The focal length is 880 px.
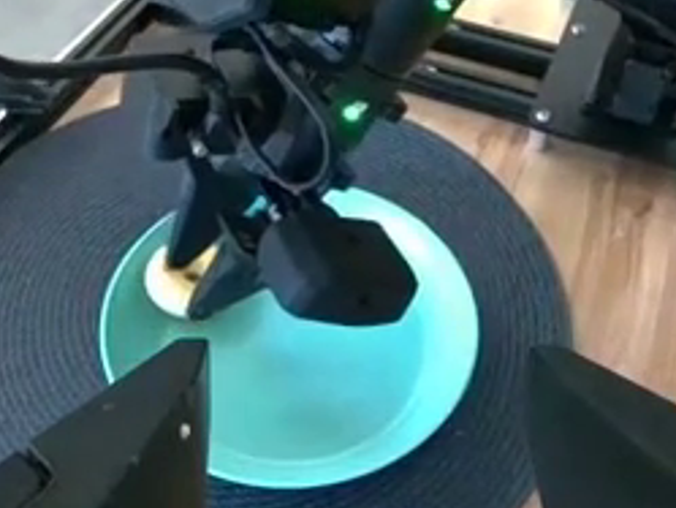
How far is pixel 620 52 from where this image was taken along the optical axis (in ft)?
1.910

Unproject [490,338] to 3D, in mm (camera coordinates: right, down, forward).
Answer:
(85, 47, 502)

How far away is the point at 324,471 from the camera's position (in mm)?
425

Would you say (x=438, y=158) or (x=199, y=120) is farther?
(x=438, y=158)

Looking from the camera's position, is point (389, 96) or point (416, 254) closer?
point (389, 96)

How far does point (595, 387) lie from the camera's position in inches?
3.65

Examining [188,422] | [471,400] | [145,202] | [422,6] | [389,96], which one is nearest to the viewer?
[188,422]

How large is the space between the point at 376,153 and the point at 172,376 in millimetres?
518

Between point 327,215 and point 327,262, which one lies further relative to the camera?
point 327,215

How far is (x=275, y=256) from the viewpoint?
1.196ft

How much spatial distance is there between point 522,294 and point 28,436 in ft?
0.945

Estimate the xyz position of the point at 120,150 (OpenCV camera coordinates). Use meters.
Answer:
(-0.149, -0.071, 0.596)

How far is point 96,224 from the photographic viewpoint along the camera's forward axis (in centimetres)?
55.2

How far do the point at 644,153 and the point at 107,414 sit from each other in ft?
1.868

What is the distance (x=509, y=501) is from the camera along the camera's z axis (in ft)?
1.438

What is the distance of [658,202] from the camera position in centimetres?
58.3

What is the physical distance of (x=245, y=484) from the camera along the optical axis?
42.0 centimetres

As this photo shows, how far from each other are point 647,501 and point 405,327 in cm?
42.2

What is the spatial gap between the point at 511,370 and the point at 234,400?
0.500 feet

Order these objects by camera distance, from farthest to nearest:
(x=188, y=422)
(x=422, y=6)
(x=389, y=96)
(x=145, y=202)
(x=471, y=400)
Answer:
1. (x=145, y=202)
2. (x=471, y=400)
3. (x=389, y=96)
4. (x=422, y=6)
5. (x=188, y=422)

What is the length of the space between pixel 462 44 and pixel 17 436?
427 mm

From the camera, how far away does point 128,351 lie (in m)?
0.470

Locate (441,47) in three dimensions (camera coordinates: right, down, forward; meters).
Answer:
(0.079, -0.160, 0.681)
